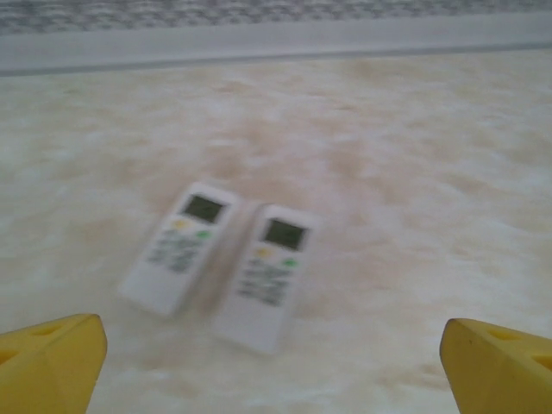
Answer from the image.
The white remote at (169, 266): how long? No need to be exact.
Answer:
126 millimetres
